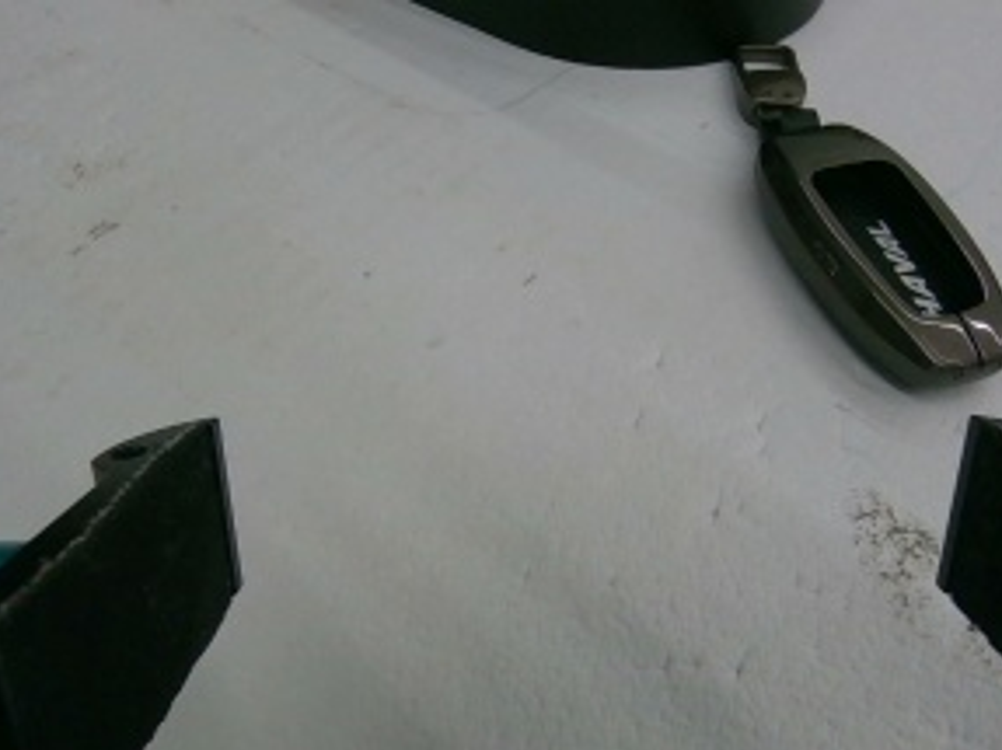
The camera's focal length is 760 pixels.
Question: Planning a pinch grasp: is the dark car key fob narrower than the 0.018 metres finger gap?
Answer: no

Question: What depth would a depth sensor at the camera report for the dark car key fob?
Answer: 0.190 metres

